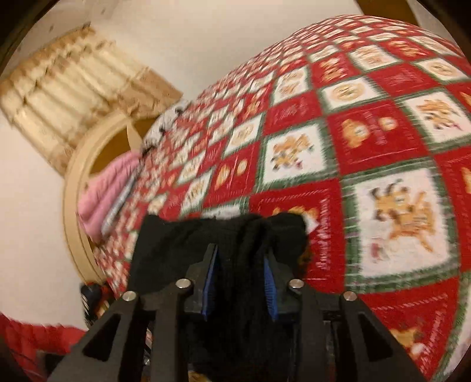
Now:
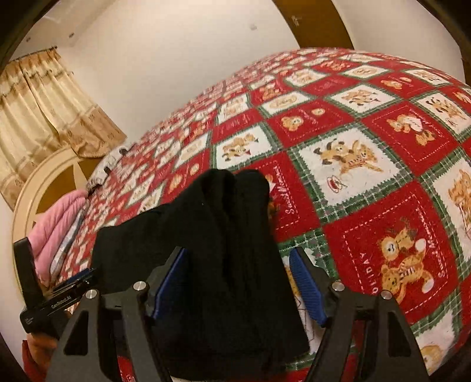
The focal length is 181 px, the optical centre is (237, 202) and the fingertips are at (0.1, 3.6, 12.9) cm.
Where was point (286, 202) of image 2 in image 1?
[322, 252]
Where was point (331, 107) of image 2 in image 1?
[403, 120]
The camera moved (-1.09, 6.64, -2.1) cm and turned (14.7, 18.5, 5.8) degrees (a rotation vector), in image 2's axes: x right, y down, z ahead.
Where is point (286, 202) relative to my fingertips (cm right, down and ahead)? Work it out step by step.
Same point in image 1: (322, 252)
Lens distortion: noticeable, but triangulation still works here
With the camera's turn undone = (322, 252) rotated by (-14.7, -18.5, -5.8) degrees = (270, 293)
Disparity in y = 293 − 202 = 91 px
Pixels from centre = 293 − 202 = 91 px
Depth = (focal length × move down − pixels from centre × move ahead) ÷ disparity = (181 × 6.64 − 91 × (-2.1)) ÷ 91 = (1201.84 − (-191.1)) ÷ 91 = 1392.94 ÷ 91 = 15.3 cm
Right of the camera ≈ 4.3 cm
Down from the camera ≈ 0.0 cm
From the fingertips = (right, down, depth) − fingertips = (4.3, 0.0, 15.3) − (0.1, 3.6, 12.9) = (4.2, -3.6, 2.4) cm
Would the fingertips close on that exact spot? no
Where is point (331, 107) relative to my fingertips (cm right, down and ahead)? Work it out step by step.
Same point in image 1: (403, 120)
Lens distortion: too large to triangulate
Depth ≈ 19.5 cm
Right of the camera ≈ 12.6 cm
Down from the camera ≈ -12.8 cm
From the fingertips = (right, down, depth) − fingertips = (12.6, -12.8, 19.5) − (0.1, 3.6, 12.9) = (12.5, -16.4, 6.6) cm
Would the fingertips close on that exact spot? no
